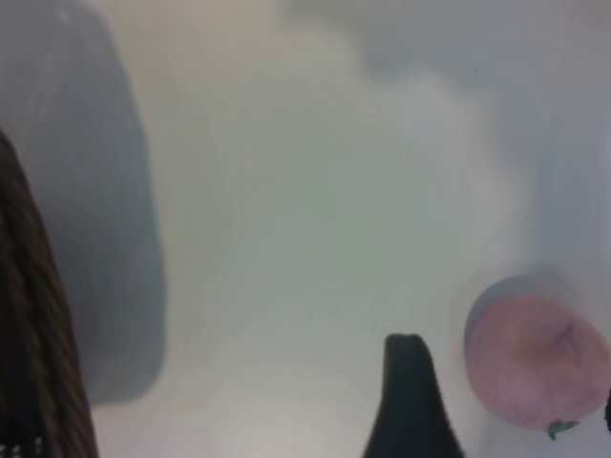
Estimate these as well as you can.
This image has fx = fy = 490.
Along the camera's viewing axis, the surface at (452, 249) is 30.7 centimetres out.
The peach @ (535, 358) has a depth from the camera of 29.6 centimetres.
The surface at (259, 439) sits 30.6 centimetres from the camera.
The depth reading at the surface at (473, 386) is 30.2 centimetres.
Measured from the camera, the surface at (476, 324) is 30.4 centimetres away.
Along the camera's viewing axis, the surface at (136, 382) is 30.6 centimetres out.
